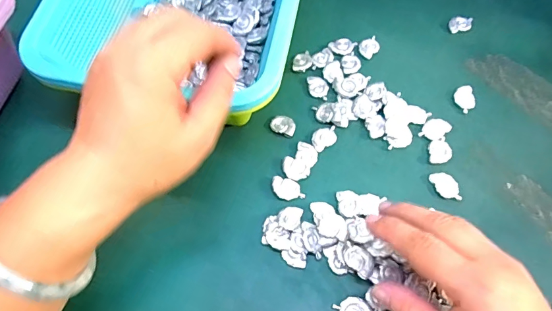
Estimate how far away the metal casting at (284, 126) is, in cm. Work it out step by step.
Edge pixels: (270, 121), (295, 129)
Physical size ≈ 2.4 cm
Size in pixels = √((295 − 270)² + (129 − 121)²) = 26 px
Focal length ≈ 390 px
Depth = focal length × physical size / size in pixels = 390 × 2.4 / 26 = 36.0 cm
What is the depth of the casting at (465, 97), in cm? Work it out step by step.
Edge pixels: (464, 85), (464, 113)
Physical size ≈ 2.7 cm
Size in pixels = 113 − 85 = 28 px
Depth = focal length × physical size / size in pixels = 390 × 2.7 / 28 = 37.6 cm
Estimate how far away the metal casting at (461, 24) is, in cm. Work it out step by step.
Edge pixels: (447, 25), (472, 20)
Physical size ≈ 2.7 cm
Size in pixels = √((472 − 447)² + (25 − 20)²) = 25 px
Depth = focal length × physical size / size in pixels = 390 × 2.7 / 25 = 42.1 cm
